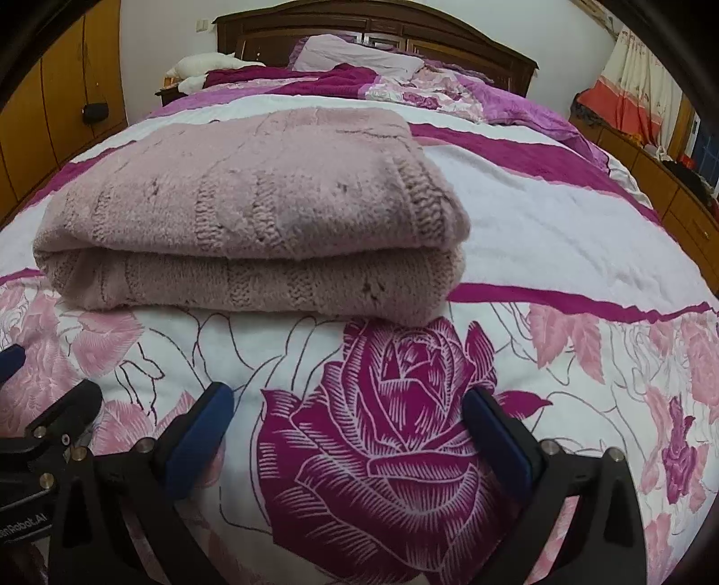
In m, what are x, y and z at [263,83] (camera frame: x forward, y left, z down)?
(0.829, 0.350, -0.935)

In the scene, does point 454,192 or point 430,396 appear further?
point 430,396

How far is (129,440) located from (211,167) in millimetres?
117

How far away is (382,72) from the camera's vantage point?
0.992 meters

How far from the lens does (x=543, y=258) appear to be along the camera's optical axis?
0.151m

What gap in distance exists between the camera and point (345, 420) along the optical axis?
0.299ft

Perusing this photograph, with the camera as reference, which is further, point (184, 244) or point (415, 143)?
point (415, 143)

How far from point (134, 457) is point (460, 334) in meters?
0.130

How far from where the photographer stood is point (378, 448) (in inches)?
3.36

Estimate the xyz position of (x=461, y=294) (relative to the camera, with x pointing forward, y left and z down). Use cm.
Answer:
(12.6, -5.6, -0.6)

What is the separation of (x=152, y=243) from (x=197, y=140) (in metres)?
0.099

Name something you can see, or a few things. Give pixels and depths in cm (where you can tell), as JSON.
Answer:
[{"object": "dark wooden headboard", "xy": [372, 22]}, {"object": "orange-red cloth", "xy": [628, 99]}, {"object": "rumpled purple quilt", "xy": [508, 104], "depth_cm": 40.1}]

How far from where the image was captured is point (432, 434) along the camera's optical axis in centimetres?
8.9

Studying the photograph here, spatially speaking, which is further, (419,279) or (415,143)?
(415,143)

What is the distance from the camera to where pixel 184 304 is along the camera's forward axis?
10.4 cm

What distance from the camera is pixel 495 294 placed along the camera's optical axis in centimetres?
12.8

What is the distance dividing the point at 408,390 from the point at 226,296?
78 millimetres

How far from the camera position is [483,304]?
4.86 inches
